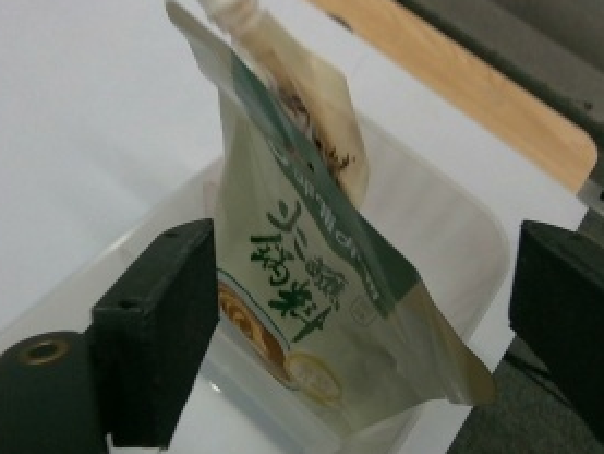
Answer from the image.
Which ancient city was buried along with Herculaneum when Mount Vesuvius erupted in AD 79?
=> Pompeii
distance from camera to the pouch near x=299, y=254?
=> about 17.5 centimetres
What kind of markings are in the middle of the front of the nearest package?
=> It has large green brush-style characters printed on it.
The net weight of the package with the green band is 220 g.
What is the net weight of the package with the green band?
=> The package with the green band has a net weight of 220 g.
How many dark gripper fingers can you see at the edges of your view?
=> There are two dark gripper fingers, one on each side.
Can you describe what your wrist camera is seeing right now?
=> I see a pale package with a dark green band standing in a translucent plastic container, with another beige package behind it. The container is on a white surface, and my dark gripper fingers are on either side of the view. A strip of light wood is visible in the upper right.
Depth of the surface at x=238, y=49 from the viewer?
=> about 16.1 centimetres
